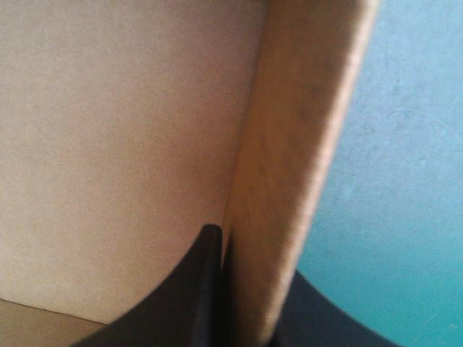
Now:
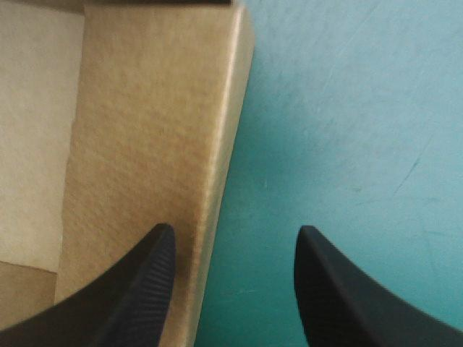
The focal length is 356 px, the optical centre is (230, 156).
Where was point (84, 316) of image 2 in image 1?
on the gripper
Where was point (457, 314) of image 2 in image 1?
out of view
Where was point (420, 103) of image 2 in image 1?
out of view
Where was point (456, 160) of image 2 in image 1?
out of view
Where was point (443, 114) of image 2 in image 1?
out of view
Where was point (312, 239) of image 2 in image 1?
on the gripper
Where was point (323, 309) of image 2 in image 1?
on the gripper
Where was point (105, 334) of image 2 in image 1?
on the gripper
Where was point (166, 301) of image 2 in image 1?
on the gripper
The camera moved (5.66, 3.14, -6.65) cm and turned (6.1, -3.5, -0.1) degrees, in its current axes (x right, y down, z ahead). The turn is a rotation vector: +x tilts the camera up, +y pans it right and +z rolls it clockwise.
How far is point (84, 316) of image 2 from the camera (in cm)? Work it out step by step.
In image 1: it moves with the camera, so can't triangulate
Estimated depth ≈ 6.8 cm
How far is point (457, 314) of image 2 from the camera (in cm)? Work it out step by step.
In image 1: out of view, so can't triangulate
Estimated depth ≈ 23.0 cm
